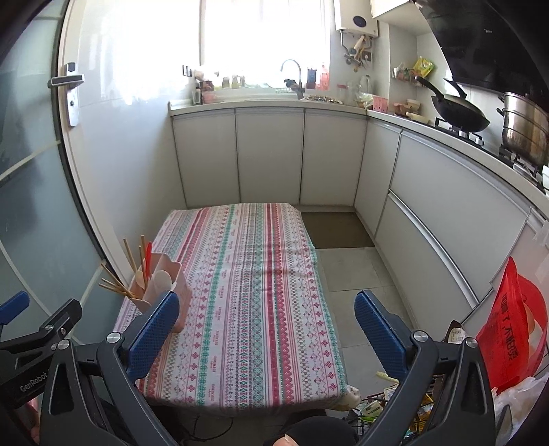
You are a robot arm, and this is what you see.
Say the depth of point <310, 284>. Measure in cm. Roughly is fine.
59 centimeters.
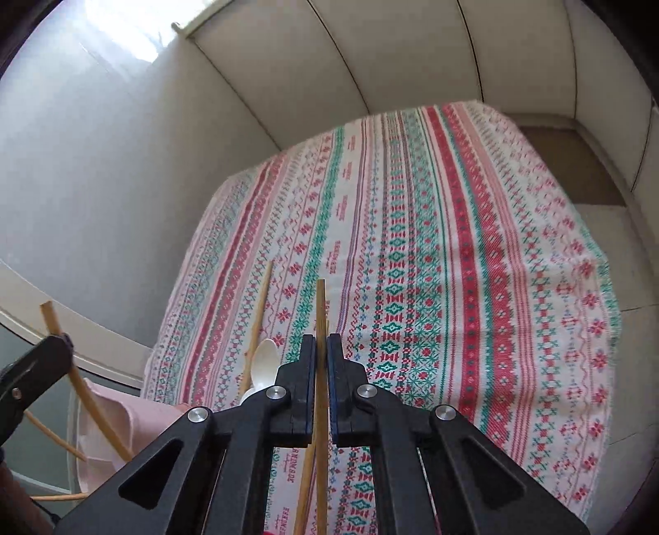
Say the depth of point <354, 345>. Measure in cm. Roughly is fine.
21 centimeters.
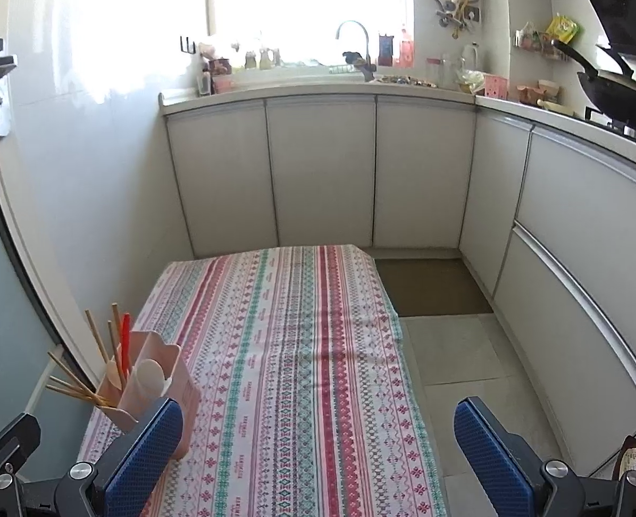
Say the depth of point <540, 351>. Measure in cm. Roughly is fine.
75 centimeters.
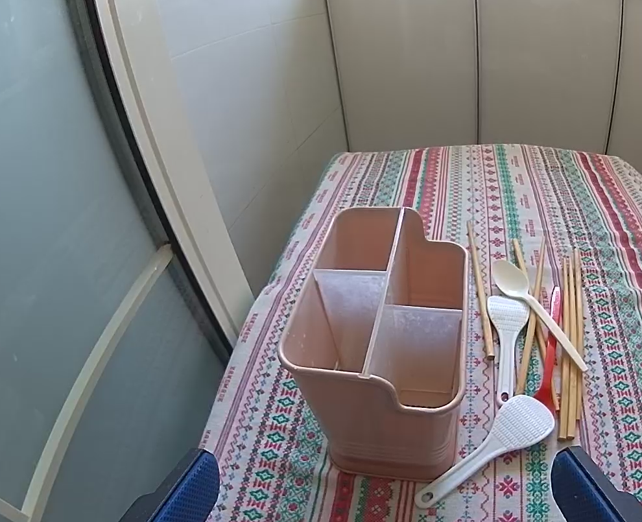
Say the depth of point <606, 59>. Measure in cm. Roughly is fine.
78 centimeters.
